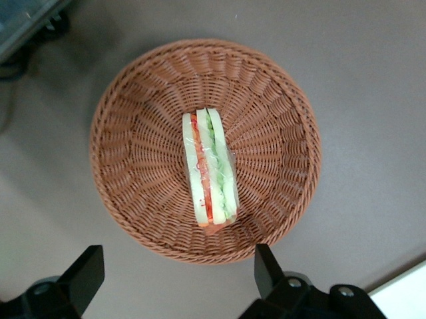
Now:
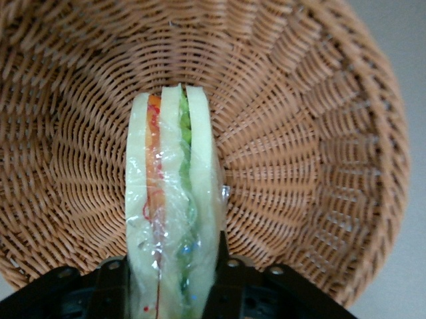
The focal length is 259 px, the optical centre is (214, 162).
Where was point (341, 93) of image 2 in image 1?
[284, 105]
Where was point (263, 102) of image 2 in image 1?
[248, 112]
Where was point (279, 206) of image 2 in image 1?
[262, 168]
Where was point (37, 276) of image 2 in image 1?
[130, 218]
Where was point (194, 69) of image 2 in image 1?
[210, 97]
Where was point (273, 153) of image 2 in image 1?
[256, 138]
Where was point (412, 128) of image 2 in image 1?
[331, 119]
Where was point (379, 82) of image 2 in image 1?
[300, 100]
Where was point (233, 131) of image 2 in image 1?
[233, 128]
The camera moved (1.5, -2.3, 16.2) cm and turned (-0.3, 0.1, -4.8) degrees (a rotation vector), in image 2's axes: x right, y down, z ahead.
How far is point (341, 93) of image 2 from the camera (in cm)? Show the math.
Same point in image 1: (284, 105)
Lens distortion: small
With the camera's turn undone = (284, 105) rotated by (0.3, -0.1, 4.8) degrees = (288, 110)
Parallax in x = 288 − 341 = -53 px
Pixels from centre = 288 − 214 = 74 px
Depth = (focal length × move right − pixels from centre × move ahead) / parallax = (259 × 1.5 − 74 × 16.2) / (-53) = (388.5 − 1198.8) / (-53) = -810.3 / (-53) = 15.3 cm
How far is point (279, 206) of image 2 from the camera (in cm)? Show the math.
Same point in image 1: (262, 168)
Lens distortion: small
With the camera's turn undone = (262, 168) rotated by (0.3, -0.1, 4.8) degrees = (261, 171)
Parallax in y = 171 − 206 = -35 px
Pixels from centre = 171 − 162 = 9 px
Depth = (focal length × move down − pixels from centre × move ahead) / parallax = (259 × (-2.3) − 9 × 16.2) / (-35) = (-595.7 − 145.8) / (-35) = -741.5 / (-35) = 21.2 cm
